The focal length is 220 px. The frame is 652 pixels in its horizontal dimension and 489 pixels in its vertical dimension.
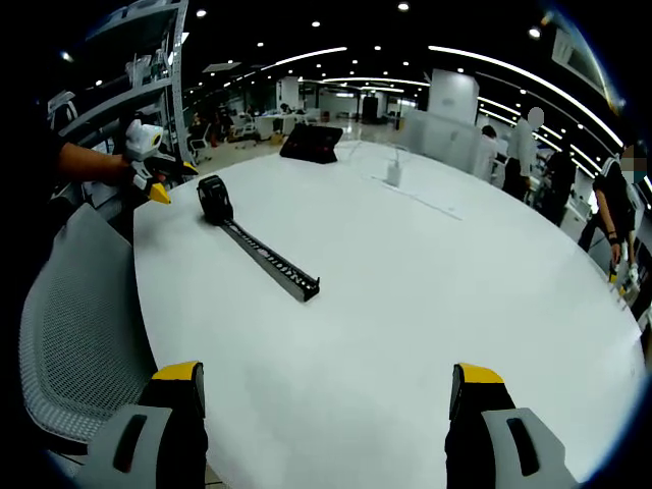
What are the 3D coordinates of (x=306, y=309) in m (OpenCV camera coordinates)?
(-0.024, 0.055, 0.234)

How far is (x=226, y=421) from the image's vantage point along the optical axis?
133 millimetres

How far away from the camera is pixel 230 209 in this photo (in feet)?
1.19

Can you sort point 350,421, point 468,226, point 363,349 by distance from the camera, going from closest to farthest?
point 350,421
point 363,349
point 468,226

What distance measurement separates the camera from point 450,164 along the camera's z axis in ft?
3.02

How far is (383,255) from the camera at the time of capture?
30.9 cm

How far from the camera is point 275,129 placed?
12.884 feet

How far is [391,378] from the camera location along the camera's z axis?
176mm

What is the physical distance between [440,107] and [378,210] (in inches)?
193.27

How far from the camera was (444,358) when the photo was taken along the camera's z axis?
0.620 feet

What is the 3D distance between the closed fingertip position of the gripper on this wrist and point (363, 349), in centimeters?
8.5

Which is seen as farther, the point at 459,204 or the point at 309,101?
the point at 309,101

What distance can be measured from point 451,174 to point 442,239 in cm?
53.6

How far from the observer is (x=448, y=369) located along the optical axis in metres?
0.18

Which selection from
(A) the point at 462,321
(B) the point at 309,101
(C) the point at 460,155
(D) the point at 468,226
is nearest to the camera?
(A) the point at 462,321

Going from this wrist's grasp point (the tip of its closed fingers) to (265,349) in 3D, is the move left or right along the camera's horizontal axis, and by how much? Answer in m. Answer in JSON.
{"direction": "left", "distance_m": 0.066}

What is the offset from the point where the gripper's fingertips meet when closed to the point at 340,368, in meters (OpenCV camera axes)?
(0.008, 0.040, 0.059)

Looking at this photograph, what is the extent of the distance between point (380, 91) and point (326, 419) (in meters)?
6.32

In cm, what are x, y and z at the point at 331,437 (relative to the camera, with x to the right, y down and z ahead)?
(0.3, 14.7, 13.3)

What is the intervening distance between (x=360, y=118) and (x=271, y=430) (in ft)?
19.97

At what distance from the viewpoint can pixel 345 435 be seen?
0.14 meters

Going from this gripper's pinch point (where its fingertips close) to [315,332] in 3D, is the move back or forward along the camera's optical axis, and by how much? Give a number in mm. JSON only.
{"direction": "forward", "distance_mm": 87}

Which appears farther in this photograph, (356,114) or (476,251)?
(356,114)

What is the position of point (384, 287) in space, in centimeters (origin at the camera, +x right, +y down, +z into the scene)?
(7.1, 3.6, 26.2)

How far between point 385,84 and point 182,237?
6.19 meters

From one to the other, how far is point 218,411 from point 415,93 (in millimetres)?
6094
